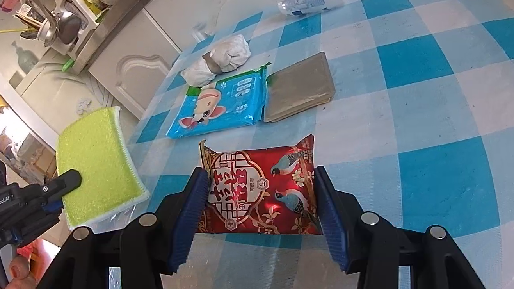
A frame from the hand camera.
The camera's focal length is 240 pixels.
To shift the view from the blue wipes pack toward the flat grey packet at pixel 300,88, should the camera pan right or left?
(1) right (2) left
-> 1
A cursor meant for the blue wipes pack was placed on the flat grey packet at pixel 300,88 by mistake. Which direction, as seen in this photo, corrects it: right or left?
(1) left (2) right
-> 1
